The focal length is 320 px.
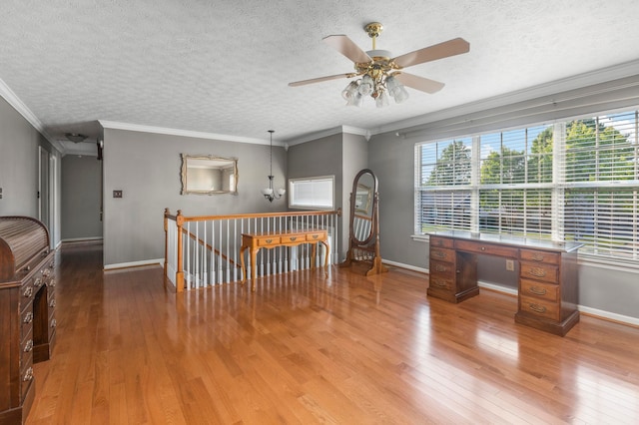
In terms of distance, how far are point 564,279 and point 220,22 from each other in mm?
3790

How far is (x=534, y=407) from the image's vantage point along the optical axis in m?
1.90

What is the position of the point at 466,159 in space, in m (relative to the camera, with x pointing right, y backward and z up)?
(2.12, -4.54, 0.77)

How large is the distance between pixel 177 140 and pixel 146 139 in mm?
529

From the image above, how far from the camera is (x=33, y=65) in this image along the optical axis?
3041 mm

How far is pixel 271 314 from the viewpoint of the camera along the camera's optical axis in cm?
336

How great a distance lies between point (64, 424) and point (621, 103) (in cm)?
517

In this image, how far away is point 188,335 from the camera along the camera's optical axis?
2857 millimetres

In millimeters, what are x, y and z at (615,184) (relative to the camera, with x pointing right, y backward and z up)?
(3003, -3197, 289)

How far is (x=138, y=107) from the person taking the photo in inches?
176

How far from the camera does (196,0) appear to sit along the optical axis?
2.06 m

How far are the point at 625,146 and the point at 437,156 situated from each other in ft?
7.05

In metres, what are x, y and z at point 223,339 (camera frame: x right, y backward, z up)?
(-0.85, -2.78, -1.12)

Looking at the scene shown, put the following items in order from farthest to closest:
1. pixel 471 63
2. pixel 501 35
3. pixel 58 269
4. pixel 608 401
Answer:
pixel 58 269 → pixel 471 63 → pixel 501 35 → pixel 608 401

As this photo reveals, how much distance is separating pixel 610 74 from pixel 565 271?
2038mm

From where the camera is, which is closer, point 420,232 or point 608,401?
point 608,401

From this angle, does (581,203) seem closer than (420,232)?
Yes

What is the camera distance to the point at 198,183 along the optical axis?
632cm

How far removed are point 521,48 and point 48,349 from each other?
4.56 metres

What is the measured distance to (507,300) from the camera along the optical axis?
3.83m

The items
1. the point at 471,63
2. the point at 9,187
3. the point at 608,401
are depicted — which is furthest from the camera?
the point at 9,187

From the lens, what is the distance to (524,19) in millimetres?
2287

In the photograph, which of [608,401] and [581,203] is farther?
[581,203]
